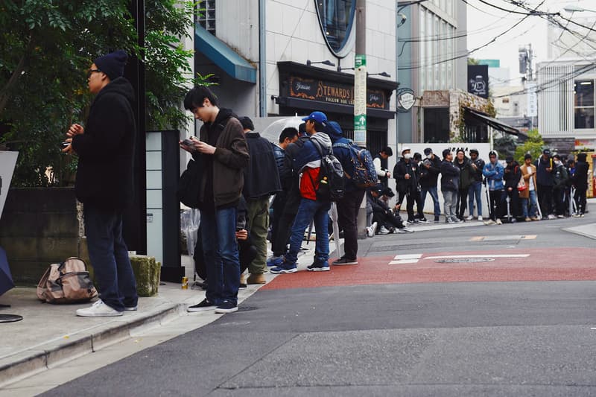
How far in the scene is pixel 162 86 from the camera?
36.8 feet

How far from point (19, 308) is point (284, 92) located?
16442mm

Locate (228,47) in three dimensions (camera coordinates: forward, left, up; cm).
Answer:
(2298, 176, 381)

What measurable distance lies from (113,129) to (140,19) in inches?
90.0

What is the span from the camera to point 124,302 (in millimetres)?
7598

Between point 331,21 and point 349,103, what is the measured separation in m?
2.42

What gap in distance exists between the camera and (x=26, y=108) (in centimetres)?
845

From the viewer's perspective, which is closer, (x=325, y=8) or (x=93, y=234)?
(x=93, y=234)

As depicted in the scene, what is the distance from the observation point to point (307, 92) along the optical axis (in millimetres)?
24688

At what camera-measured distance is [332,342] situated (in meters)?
5.93

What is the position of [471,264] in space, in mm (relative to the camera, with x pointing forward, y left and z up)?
(11188, -2126, -814)

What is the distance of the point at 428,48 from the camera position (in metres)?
37.2

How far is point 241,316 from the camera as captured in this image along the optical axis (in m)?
7.67

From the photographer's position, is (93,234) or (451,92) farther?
(451,92)

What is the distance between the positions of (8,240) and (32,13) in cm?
278

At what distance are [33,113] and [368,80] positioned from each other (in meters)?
20.2

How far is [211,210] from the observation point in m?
7.88

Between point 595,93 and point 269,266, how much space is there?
5599 centimetres

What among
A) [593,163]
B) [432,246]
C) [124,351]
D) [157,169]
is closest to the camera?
[124,351]

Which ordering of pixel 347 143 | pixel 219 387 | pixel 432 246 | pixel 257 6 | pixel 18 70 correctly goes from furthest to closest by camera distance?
pixel 257 6 > pixel 432 246 > pixel 347 143 > pixel 18 70 > pixel 219 387

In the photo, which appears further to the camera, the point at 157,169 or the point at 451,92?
the point at 451,92

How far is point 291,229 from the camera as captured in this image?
11.6 meters

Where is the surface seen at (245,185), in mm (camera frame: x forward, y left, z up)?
(9797, 565, 144)
